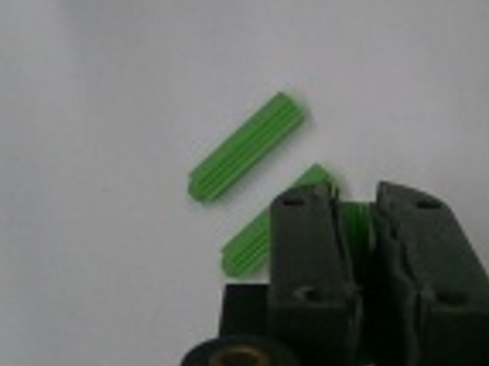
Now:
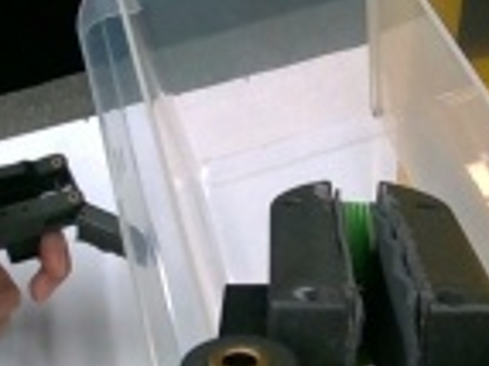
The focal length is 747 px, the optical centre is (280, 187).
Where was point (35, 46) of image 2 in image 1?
out of view
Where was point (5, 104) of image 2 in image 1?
out of view
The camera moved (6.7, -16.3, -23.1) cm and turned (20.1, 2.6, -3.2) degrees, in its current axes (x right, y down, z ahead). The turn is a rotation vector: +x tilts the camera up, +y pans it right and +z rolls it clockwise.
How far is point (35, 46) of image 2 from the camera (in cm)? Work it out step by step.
Match in image 1: out of view, so can't triangulate
Depth ≈ 120.9 cm
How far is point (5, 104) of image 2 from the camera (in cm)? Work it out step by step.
Match in image 1: out of view, so can't triangulate
Depth ≈ 133.8 cm
